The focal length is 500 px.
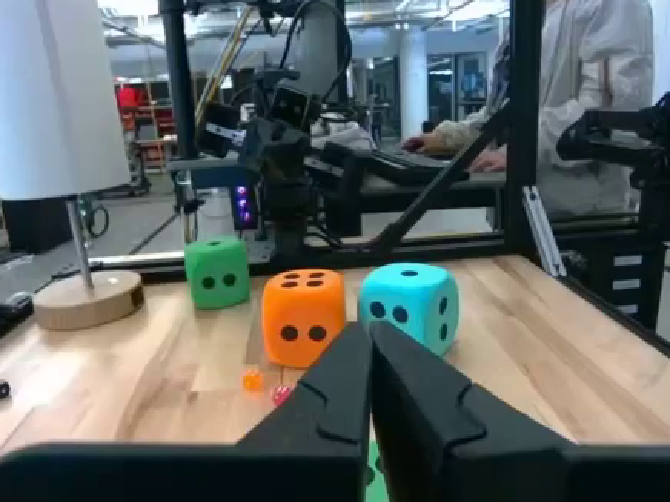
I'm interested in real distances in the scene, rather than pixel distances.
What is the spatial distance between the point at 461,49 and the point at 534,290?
4.375 metres

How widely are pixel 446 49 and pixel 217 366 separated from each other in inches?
180.44

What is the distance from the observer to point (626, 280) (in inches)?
32.24

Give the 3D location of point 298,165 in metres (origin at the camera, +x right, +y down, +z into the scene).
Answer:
(-0.043, -0.101, 0.585)

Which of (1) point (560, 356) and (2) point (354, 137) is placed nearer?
(1) point (560, 356)

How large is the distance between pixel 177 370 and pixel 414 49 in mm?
4469

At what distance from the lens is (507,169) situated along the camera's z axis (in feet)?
2.498

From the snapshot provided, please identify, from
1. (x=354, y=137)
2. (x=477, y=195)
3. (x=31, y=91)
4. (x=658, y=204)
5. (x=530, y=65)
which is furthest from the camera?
(x=354, y=137)

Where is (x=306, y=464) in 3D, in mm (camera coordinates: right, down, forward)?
(-2, 15, 34)

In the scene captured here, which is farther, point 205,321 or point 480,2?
point 480,2

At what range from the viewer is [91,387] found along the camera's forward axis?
48.4 cm

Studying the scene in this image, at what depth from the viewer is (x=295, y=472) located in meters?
0.034

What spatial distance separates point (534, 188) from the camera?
29.99 inches

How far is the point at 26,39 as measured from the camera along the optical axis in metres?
0.525

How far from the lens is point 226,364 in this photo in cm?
51.2

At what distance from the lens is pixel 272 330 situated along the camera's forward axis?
1.587ft

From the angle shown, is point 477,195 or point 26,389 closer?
point 26,389

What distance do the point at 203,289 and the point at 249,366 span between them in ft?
0.591

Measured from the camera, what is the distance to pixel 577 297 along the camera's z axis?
2.020ft

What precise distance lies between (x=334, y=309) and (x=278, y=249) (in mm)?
318

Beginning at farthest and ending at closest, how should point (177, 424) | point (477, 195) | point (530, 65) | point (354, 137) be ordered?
point (354, 137)
point (477, 195)
point (530, 65)
point (177, 424)

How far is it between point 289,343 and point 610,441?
277 mm

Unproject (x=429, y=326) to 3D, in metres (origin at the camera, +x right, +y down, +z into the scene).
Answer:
(0.089, 0.071, 0.473)
